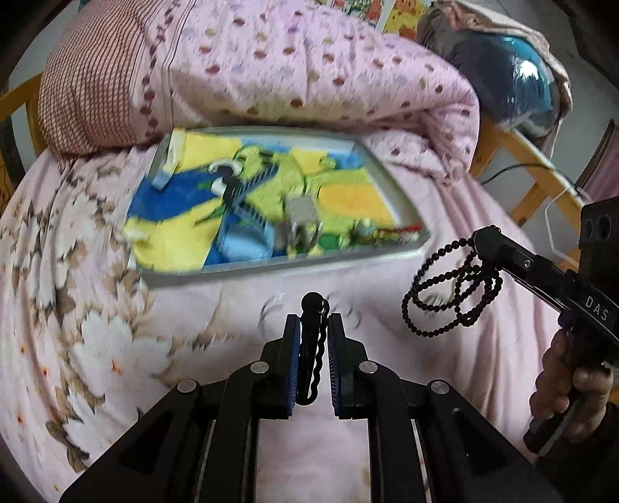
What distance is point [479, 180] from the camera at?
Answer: 50.2 centimetres
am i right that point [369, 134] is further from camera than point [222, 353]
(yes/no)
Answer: yes
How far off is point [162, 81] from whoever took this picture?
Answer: 20.0 centimetres
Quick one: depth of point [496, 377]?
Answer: 20.3 centimetres
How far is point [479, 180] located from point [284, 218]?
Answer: 56.5 centimetres
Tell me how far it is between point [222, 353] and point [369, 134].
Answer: 47.0 centimetres
